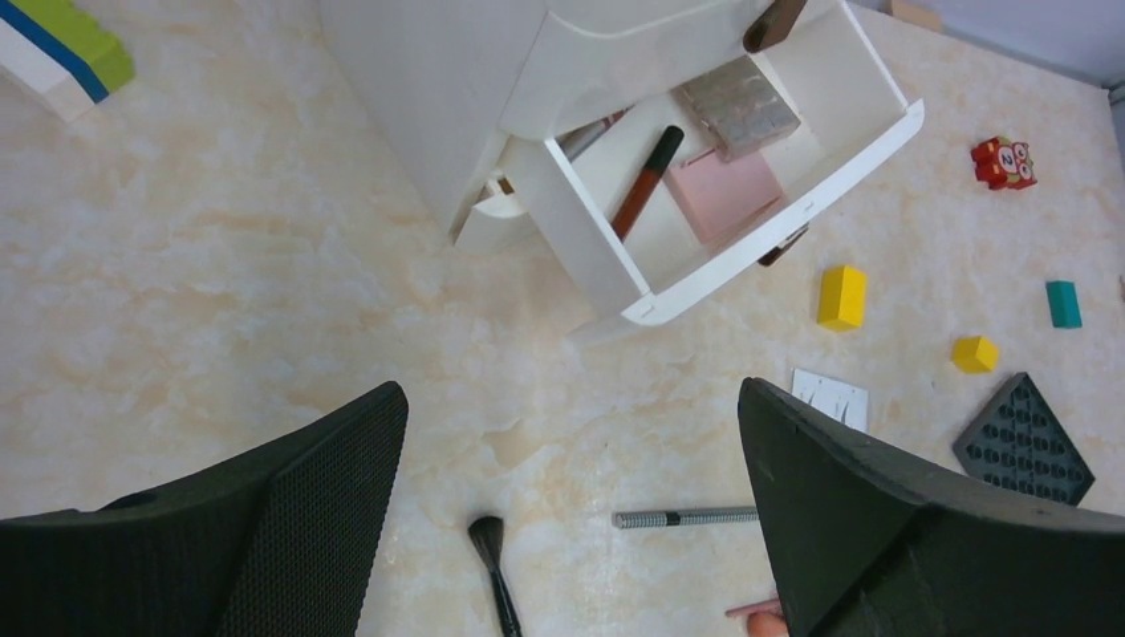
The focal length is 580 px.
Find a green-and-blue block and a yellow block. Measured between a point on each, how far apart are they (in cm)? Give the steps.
Green-and-blue block: pixel (1060, 288), depth ≈ 60.7 cm
Yellow block: pixel (845, 282), depth ≈ 48.4 cm
Difference across the image ≈ 29.1 cm
Depth difference = 60.7 − 48.4 = 12.3 cm
Distance = √(difference across the image² + depth difference²) = √(29.1² + 12.3²) = 31.6 cm
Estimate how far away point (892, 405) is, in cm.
50.8
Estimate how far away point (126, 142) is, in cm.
34.2
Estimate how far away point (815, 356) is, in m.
0.49
